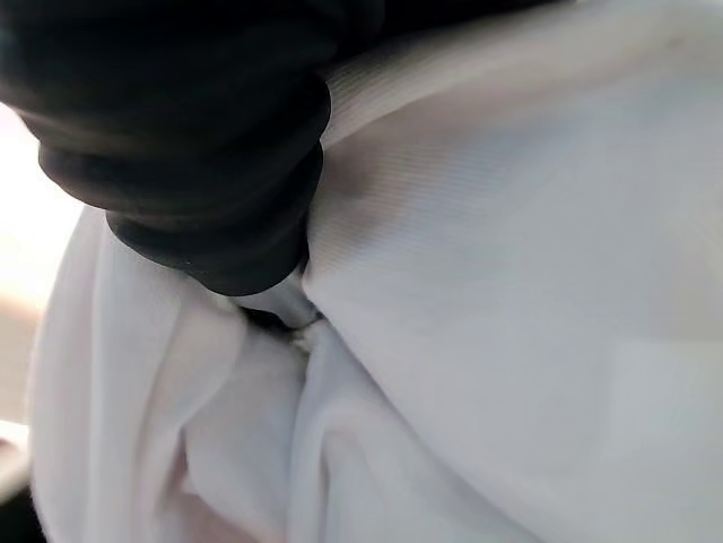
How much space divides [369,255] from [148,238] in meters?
0.044

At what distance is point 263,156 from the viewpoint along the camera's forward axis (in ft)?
0.200

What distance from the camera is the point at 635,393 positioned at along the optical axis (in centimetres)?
7.9

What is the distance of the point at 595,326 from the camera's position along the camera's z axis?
0.079 meters

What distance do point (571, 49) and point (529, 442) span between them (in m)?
0.081

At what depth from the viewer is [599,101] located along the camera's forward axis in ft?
0.222

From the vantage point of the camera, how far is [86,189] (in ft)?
0.211

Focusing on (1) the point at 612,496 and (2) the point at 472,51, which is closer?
(2) the point at 472,51

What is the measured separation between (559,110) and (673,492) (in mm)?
88

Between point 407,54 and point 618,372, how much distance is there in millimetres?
79

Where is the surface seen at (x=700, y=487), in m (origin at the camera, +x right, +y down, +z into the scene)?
(0.078, 0.044, 0.078)

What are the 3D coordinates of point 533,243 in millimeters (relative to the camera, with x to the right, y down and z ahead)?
(39, -9, 76)

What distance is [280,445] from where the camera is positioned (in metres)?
0.093

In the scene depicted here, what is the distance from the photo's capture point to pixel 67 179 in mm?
64

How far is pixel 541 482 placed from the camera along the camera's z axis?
8.7cm

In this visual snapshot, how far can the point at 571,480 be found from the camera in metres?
0.085

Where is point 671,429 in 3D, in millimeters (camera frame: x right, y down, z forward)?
(71, 31, 78)
